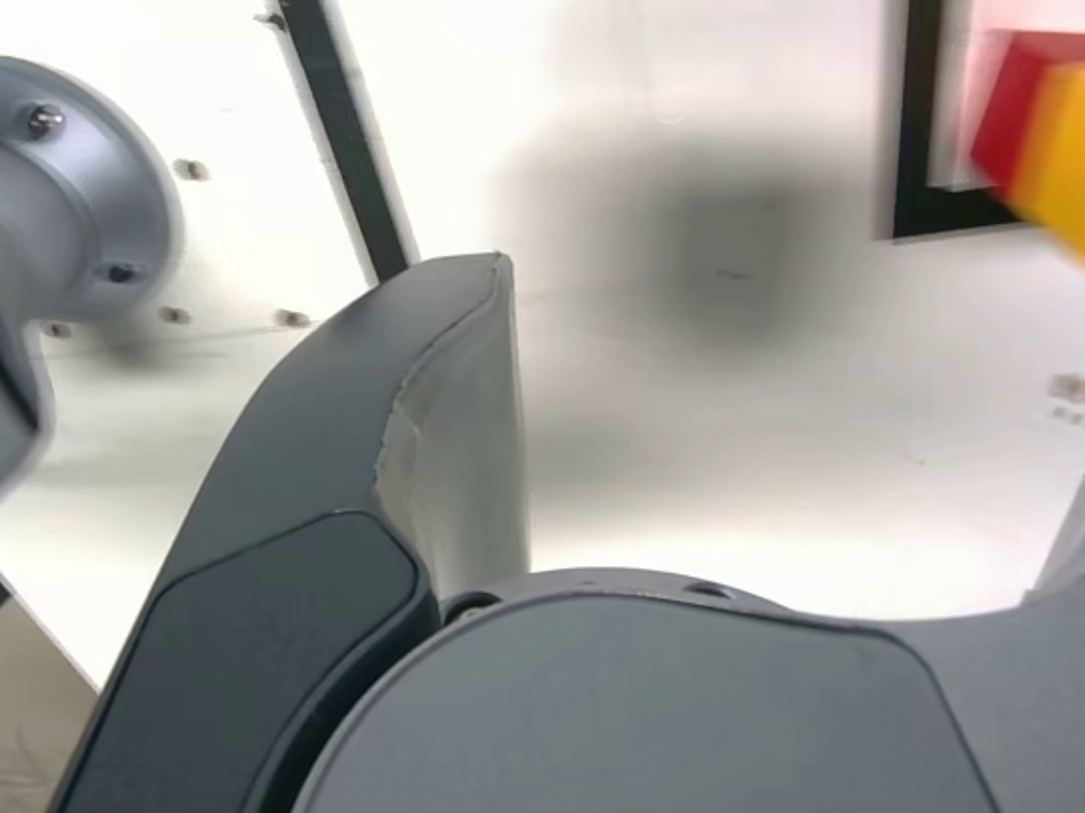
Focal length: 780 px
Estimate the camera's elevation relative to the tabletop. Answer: 10.2 inches
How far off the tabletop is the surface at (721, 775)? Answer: 9.2 inches
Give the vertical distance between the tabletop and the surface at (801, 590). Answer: 0.0 inches
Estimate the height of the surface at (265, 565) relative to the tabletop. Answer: 8.5 inches
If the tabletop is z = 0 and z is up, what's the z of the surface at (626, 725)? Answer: 9.1 inches
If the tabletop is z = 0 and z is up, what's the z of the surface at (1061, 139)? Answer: 2.2 inches
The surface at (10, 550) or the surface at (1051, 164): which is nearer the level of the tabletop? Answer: the surface at (10, 550)
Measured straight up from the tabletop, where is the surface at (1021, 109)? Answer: 1.2 inches
